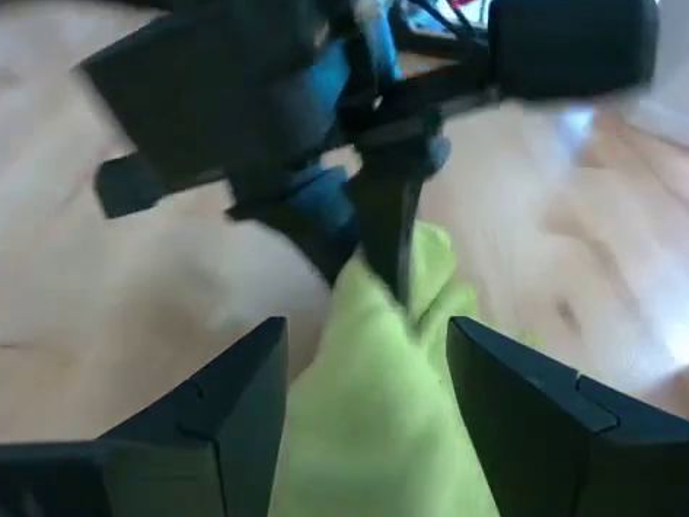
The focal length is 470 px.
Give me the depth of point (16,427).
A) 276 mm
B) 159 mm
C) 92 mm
B

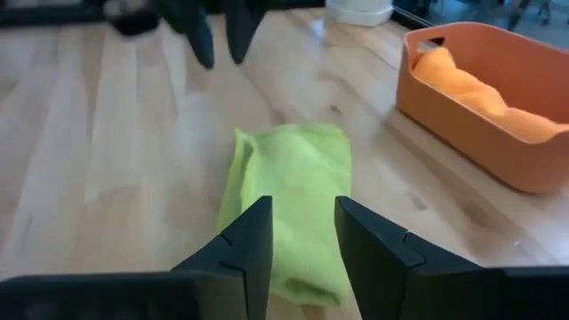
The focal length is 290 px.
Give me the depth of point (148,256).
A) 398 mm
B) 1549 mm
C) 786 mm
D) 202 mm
D

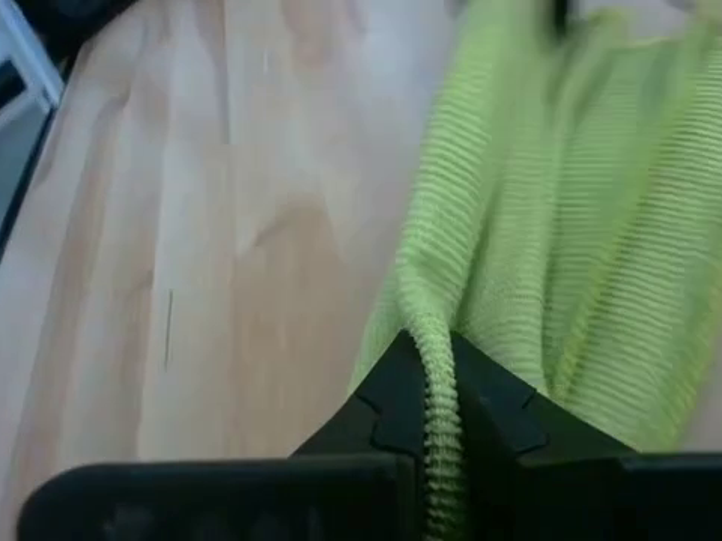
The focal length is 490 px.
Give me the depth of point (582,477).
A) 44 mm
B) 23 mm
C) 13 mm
A

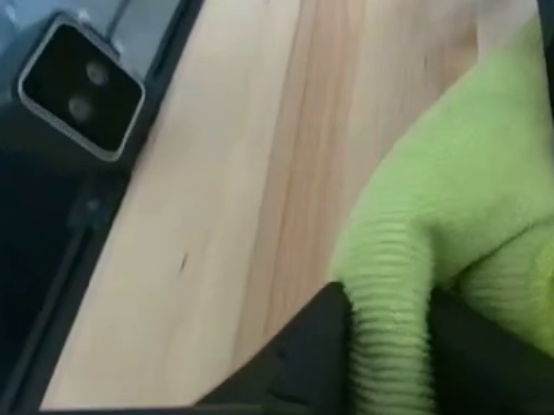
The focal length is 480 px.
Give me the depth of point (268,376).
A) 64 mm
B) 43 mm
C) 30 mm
A

